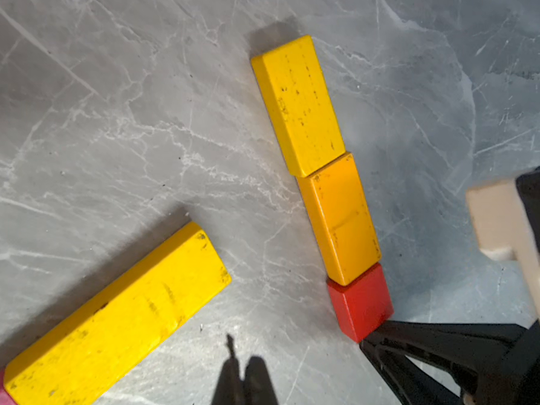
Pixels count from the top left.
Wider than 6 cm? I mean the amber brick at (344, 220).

no

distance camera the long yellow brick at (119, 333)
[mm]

It's roughly 167 mm from the lens.

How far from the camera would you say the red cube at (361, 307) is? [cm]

22.4 cm or so.

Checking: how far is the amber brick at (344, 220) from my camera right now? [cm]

Estimated at 21.2 cm.

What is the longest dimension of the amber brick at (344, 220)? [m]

I'd put the amber brick at (344, 220) at 0.061 m.

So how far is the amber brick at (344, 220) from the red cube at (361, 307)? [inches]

They're about 2.0 in apart.

